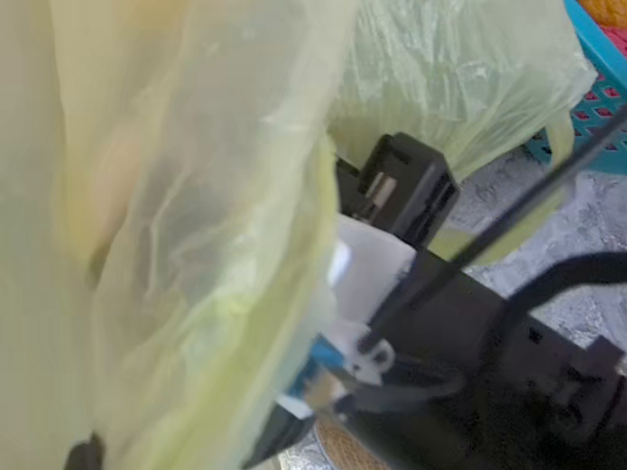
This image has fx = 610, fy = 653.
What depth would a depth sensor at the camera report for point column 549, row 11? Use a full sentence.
Measured from the camera, point column 549, row 11 is 23.4 cm away.
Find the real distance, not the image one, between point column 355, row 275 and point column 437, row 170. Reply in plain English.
Straight-line distance, point column 355, row 275 to point column 437, row 170: 3.8 cm.
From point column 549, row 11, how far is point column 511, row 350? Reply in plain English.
Straight-line distance, point column 549, row 11 to point column 511, row 350: 11.2 cm.
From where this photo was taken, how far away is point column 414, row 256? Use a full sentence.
The z-distance from the camera to point column 414, row 256 is 19.3 cm.
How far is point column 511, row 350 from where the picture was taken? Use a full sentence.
The distance between the lens and point column 511, row 350 is 18.8 cm.
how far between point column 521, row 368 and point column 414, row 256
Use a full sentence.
From point column 521, row 368 to point column 414, row 256 it is 3.4 cm.
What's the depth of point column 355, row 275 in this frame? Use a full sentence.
Point column 355, row 275 has a depth from the camera of 18.4 cm.
